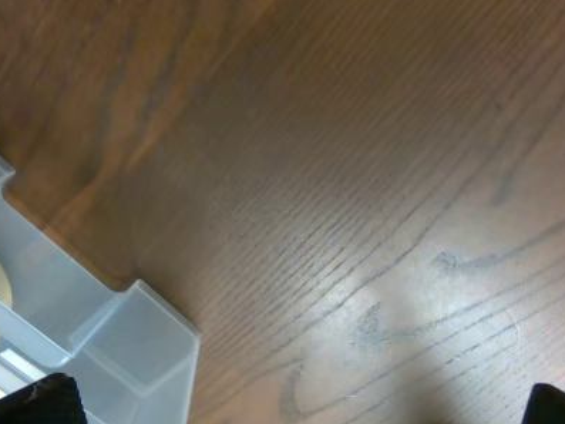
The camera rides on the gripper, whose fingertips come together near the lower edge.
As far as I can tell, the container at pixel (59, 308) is 0.330 meters from the camera.
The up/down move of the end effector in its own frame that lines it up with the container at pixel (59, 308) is 0.105 meters down.
